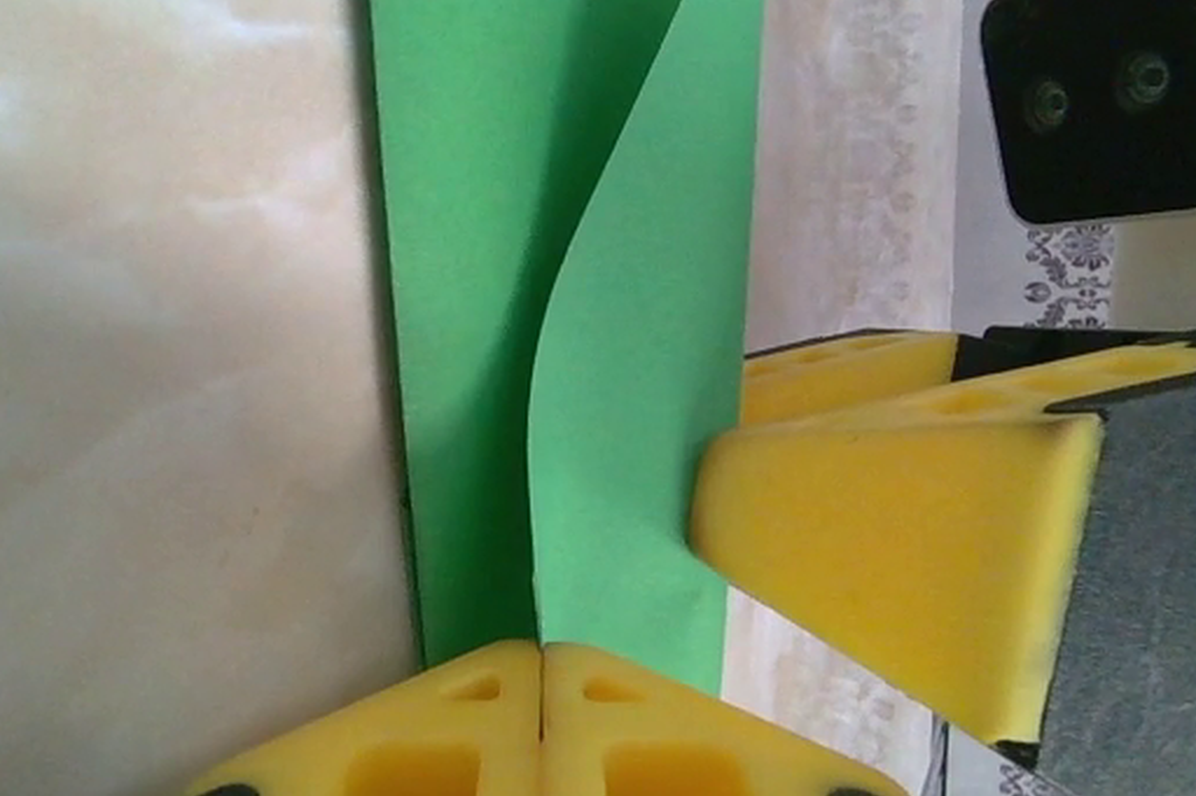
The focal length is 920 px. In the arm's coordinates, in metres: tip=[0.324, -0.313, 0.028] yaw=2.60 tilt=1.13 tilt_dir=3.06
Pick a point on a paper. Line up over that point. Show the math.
Paper: at (566, 89)
Where the gripper would land: (431, 666)
Error right in the image ≈ 0.015 m
Error up in the image ≈ 0.064 m
Image right, in the arm's axes = (cos(yaw), sin(yaw)) = (cos(2.60), sin(2.60)) = (-0.857, 0.516)
Image up, in the arm's axes = (-sin(yaw), cos(yaw)) = (-0.516, -0.857)
Move = error right * image right + error up * image up = 0.015 * (-0.857, 0.516) + 0.064 * (-0.516, -0.857) = (-0.046, -0.047) m
New position = tip + move = (0.324, -0.313) + (-0.046, -0.047) = (0.278, -0.360) m
Length of the move = sqrt((-0.046)^2 + (-0.047)^2) = 0.066 m
Lined up before the move (within 0.02 m)? 0.066 >= 0.02, so no
